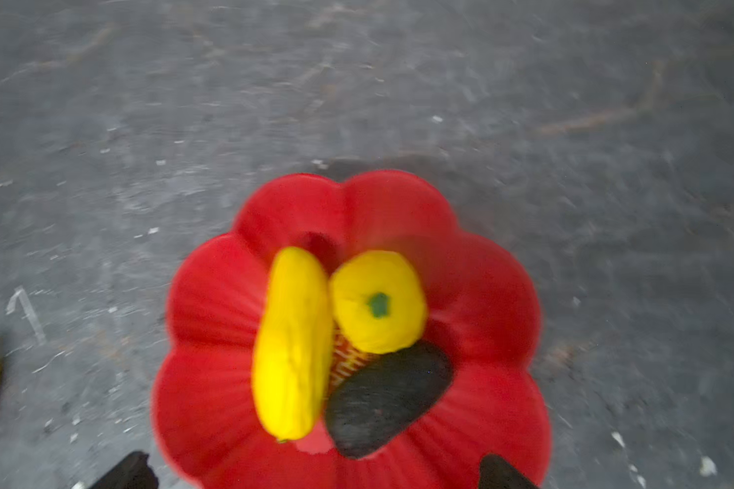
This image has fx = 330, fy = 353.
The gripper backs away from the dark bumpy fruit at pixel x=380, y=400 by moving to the left.
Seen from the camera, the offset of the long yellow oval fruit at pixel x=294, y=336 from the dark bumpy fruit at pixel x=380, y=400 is 5.3 centimeters to the left, 3.4 centimeters up and 1.2 centimeters forward.
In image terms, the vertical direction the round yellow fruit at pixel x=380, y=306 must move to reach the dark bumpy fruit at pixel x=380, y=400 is down.
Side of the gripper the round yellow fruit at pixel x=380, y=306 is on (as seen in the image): right
